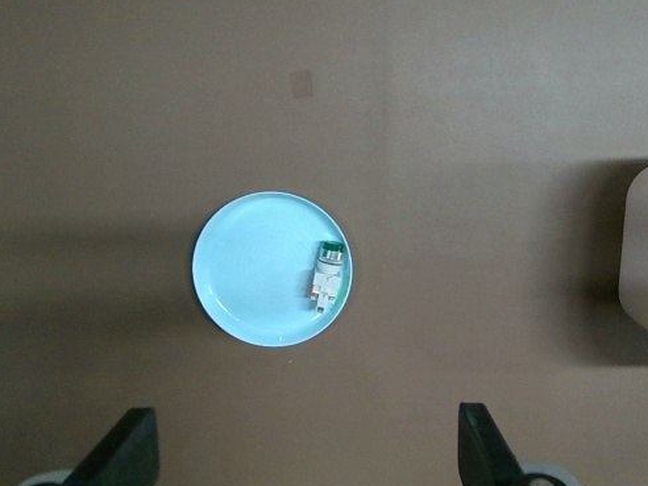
10 cm wide hole, the blue plate at [254, 257] pass or not
(yes/no)
No.

